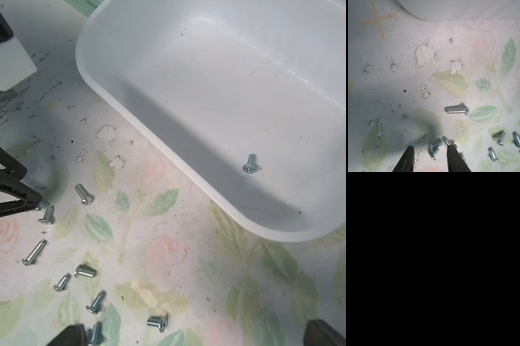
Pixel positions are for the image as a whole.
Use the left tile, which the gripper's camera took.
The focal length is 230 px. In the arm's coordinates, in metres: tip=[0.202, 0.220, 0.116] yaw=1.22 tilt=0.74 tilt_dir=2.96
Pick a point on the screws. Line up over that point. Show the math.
Screws: pixel (98, 303)
Where the gripper would land: (206, 297)
Error right in the image ≈ -0.096 m
Error up in the image ≈ -0.008 m
Image right, in the arm's axes = (cos(yaw), sin(yaw)) = (cos(1.22), sin(1.22)) = (0.344, 0.939)
Image up, in the arm's axes = (-sin(yaw), cos(yaw)) = (-0.939, 0.344)
Move = error right × image right + error up × image up = -0.096 × (0.344, 0.939) + (-0.008) × (-0.939, 0.344) = (-0.026, -0.093) m
Target = tip + move = (0.202, 0.220) + (-0.026, -0.093) = (0.176, 0.127) m
Length of the move = √((-0.026)² + (-0.093)²) = 0.097 m
Lined up already (within 0.02 m)? 0.097 ≥ 0.02, so no
